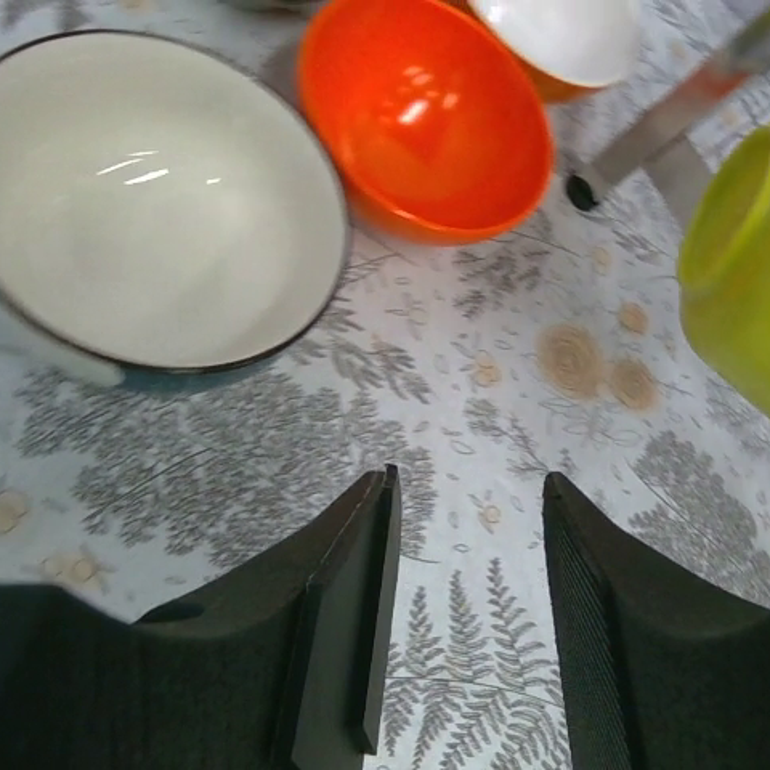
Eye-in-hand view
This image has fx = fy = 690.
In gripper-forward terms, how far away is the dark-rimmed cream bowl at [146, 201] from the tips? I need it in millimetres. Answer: Approx. 143 mm
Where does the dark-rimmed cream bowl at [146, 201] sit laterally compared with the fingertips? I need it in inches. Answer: 4.9 in left
